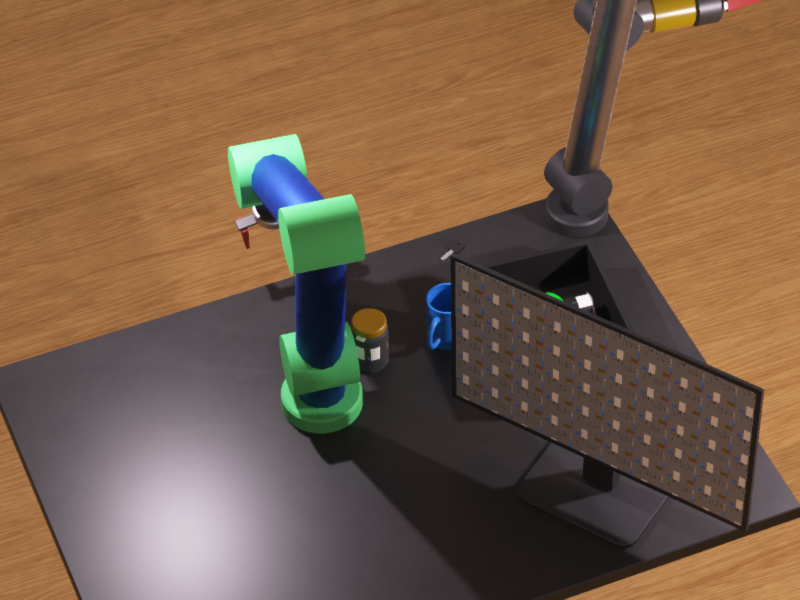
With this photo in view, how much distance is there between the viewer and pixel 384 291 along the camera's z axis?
15.975 feet

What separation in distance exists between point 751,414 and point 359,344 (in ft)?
2.554

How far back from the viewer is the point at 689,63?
6.547m

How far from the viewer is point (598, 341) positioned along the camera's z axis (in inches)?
168.85

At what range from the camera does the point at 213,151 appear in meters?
6.377

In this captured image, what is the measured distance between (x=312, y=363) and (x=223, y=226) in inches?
67.08

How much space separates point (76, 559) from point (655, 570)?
4.846ft

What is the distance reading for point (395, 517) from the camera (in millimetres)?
4526

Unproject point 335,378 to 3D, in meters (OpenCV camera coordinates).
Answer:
(-0.106, 0.129, 4.578)

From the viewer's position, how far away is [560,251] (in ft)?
15.834

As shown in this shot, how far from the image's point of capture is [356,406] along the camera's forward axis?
4648mm

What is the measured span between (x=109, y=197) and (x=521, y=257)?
5.611 ft

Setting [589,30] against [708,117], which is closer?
[589,30]

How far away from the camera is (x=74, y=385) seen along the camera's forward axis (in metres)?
4.735

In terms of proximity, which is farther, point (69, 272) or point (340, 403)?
point (69, 272)

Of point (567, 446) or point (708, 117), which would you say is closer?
point (567, 446)

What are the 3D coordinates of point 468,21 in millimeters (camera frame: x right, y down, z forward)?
(164, -666, 6664)
